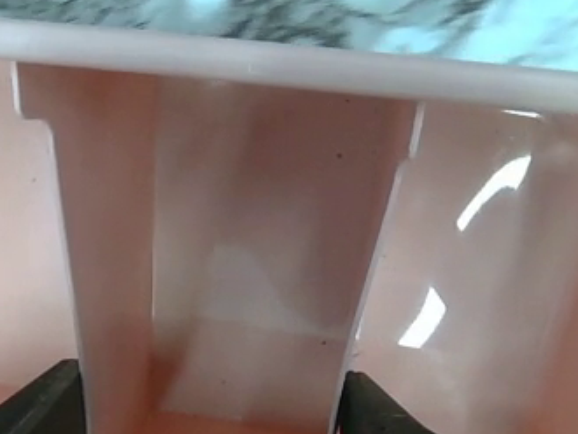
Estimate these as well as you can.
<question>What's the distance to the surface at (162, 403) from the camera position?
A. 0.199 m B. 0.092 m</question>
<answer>A.</answer>
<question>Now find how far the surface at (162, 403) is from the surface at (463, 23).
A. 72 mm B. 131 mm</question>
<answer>B.</answer>
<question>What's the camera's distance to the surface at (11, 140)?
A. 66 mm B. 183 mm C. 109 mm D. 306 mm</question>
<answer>B.</answer>
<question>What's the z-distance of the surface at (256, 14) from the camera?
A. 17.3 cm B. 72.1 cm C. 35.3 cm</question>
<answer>A.</answer>
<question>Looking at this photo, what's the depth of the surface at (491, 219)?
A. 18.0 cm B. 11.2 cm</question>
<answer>A.</answer>
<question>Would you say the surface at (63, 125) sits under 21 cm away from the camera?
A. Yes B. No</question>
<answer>A.</answer>
